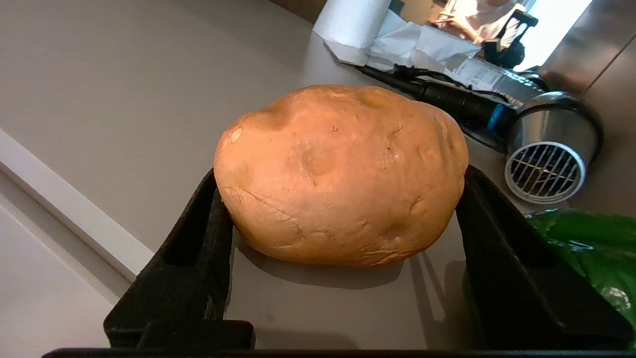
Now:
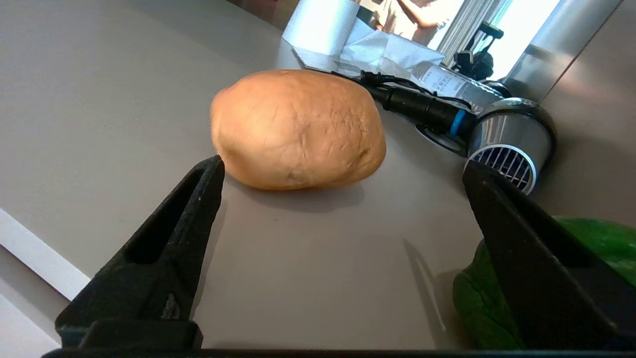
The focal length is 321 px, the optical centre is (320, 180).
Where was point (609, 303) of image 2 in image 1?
on the gripper
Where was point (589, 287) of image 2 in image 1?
on the gripper
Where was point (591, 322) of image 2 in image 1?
on the gripper
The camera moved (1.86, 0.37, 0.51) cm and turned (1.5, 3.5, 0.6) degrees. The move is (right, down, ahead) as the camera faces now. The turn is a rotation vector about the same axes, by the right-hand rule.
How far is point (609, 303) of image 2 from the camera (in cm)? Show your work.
In image 1: it moves with the camera, so can't triangulate
Depth by eye ≈ 6.6 cm
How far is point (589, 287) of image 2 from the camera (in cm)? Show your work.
In image 1: it moves with the camera, so can't triangulate
Depth by eye ≈ 7.0 cm
